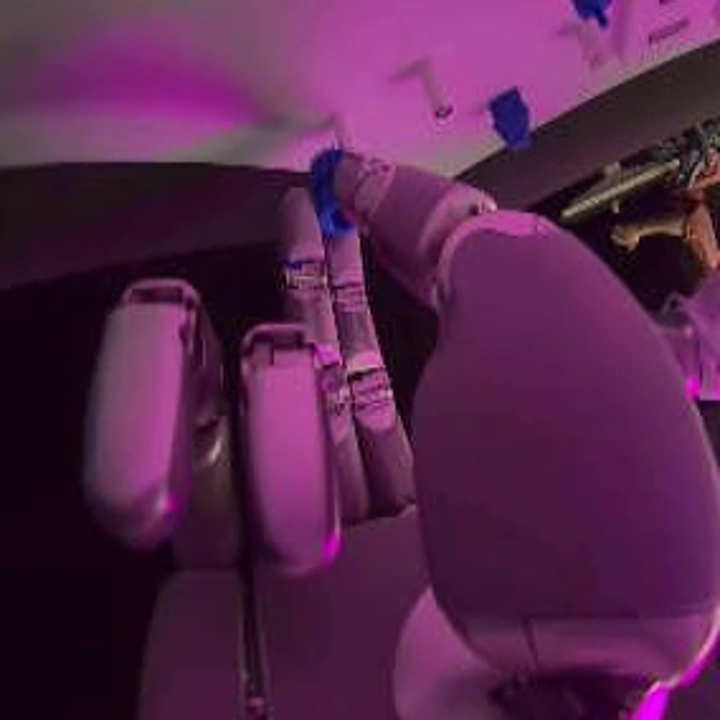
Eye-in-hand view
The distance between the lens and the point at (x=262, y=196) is 189 mm.
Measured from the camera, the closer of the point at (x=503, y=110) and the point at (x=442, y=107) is the point at (x=442, y=107).
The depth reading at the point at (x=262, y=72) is 96 mm.
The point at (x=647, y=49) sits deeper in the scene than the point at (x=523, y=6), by 22 mm.
